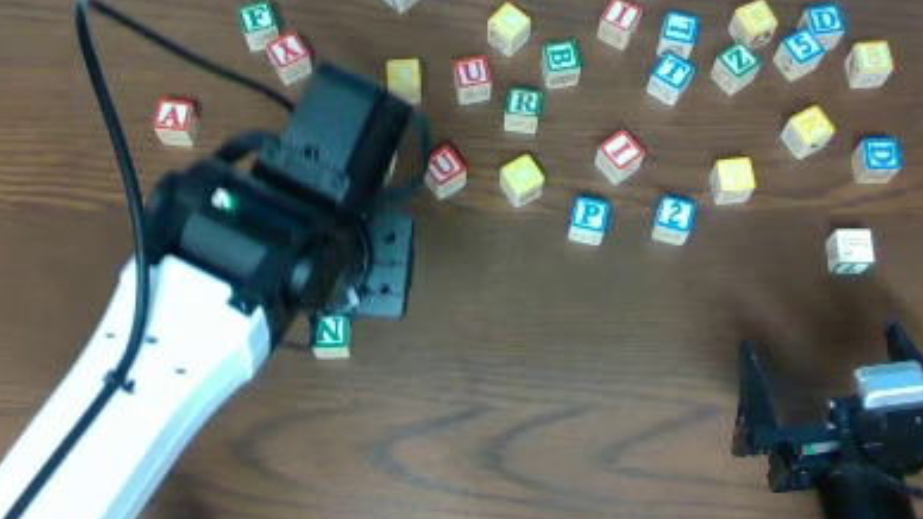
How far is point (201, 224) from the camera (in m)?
0.48
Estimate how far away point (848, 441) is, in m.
0.69
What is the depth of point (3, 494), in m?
0.42
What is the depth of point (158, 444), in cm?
44.9
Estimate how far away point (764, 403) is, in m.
0.72
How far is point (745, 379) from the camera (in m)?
0.76
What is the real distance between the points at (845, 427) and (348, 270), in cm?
34.0
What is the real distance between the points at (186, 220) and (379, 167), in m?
0.12
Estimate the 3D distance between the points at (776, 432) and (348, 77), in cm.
36.5
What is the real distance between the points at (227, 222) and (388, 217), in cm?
18.8
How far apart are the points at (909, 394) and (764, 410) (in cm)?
12.2
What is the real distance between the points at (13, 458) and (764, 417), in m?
0.47
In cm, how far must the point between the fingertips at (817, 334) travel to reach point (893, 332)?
5.0
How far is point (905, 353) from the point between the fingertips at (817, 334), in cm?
5.9
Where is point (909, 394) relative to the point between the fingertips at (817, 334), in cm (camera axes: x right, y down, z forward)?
6.1, 4.1, -0.9
